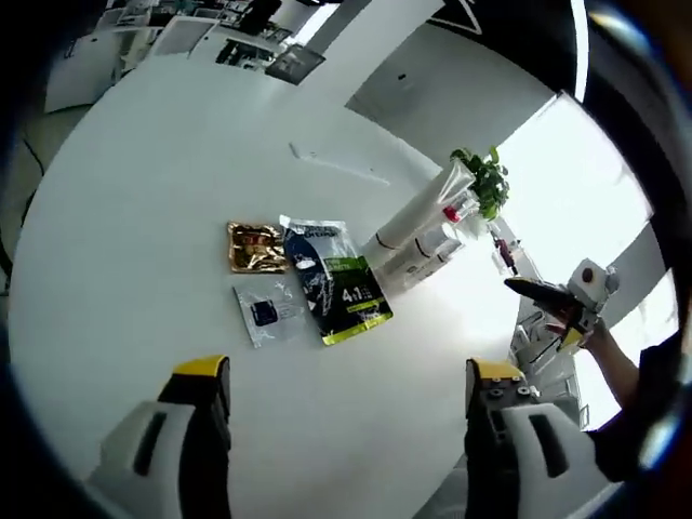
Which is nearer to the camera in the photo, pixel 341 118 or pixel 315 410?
pixel 315 410

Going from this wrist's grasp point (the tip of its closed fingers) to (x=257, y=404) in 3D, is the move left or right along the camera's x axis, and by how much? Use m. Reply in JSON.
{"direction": "left", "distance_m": 0.072}

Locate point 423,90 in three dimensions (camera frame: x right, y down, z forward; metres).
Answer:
(0.993, -2.289, 2.346)

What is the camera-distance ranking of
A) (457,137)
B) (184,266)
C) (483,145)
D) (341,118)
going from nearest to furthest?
(184,266)
(341,118)
(483,145)
(457,137)

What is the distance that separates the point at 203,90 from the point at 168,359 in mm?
557

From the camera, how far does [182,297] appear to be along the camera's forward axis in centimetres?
15.5

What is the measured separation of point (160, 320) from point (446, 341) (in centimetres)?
39.0

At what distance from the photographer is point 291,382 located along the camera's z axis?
175 mm

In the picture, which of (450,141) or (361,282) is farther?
(450,141)

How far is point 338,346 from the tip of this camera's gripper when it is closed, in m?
0.110

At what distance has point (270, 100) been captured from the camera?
0.492 m

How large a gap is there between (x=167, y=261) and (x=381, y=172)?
0.567 metres

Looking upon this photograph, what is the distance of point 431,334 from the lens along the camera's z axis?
0.331 m

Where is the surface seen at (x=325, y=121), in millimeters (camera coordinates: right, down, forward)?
(-74, -425, 610)

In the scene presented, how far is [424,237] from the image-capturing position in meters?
0.271

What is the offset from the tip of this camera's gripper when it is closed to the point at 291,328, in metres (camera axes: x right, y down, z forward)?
(-0.054, 0.015, 0.083)

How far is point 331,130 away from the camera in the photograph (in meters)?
0.587

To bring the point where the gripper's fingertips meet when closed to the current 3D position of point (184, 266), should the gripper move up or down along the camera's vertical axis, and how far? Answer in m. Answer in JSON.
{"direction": "up", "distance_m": 0.044}

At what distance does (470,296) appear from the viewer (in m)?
0.514

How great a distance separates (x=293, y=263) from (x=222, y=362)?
16.3cm

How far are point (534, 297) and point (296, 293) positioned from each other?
350mm

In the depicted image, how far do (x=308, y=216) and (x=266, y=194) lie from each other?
0.068m

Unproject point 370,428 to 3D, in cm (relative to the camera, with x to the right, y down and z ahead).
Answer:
(2.1, 17.3, 18.5)

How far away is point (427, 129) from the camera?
243.9 cm

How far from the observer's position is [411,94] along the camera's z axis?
2.473m

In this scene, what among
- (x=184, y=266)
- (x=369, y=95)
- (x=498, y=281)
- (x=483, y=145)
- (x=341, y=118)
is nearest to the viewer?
(x=184, y=266)

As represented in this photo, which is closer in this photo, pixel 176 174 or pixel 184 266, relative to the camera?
pixel 184 266
